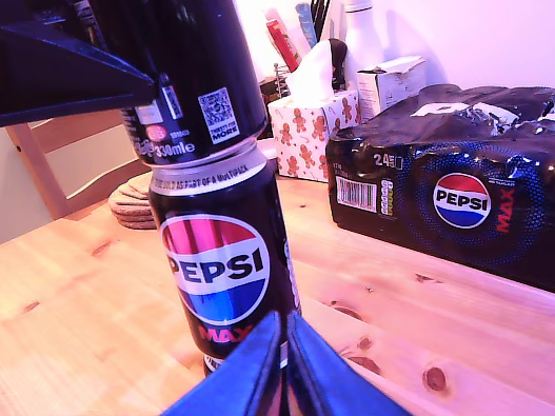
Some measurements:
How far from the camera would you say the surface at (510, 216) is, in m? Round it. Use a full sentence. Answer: The distance between the lens and the surface at (510, 216) is 0.44 metres.
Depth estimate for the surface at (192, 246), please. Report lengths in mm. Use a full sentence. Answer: The surface at (192, 246) has a depth from the camera of 225 millimetres.
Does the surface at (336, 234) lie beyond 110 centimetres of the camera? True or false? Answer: false
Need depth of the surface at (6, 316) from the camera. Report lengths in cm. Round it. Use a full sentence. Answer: The surface at (6, 316) has a depth from the camera of 57 centimetres.
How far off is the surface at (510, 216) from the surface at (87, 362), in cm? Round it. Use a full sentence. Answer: In the real scene, the surface at (87, 362) and the surface at (510, 216) are separated by 42 centimetres, point to point.
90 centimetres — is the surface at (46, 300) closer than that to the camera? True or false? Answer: true
